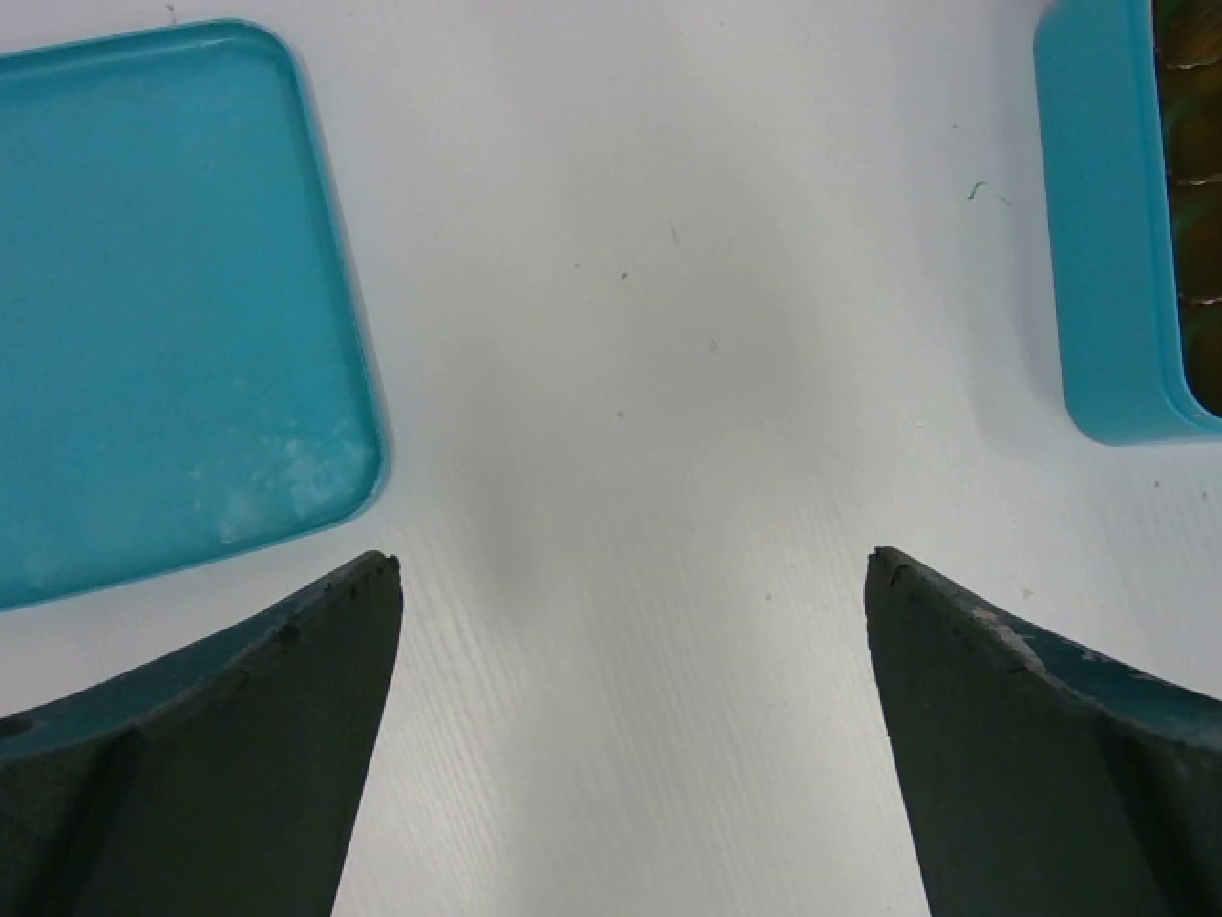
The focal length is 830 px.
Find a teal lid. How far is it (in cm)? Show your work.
Location: (67, 306)
Opposite edges: (25, 52), (116, 583)
Size in the image = sqrt((116 - 25)**2 + (583 - 52)**2) = 539 px
Actual size ~ 19.4 cm
Depth = focal length * actual size / size in the image = 830 * 19.4 / 539 = 29.9 cm
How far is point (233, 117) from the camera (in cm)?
30.0
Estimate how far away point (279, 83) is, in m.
0.302
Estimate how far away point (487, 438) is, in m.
0.303
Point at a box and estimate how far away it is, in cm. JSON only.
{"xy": [1108, 230], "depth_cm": 28.9}
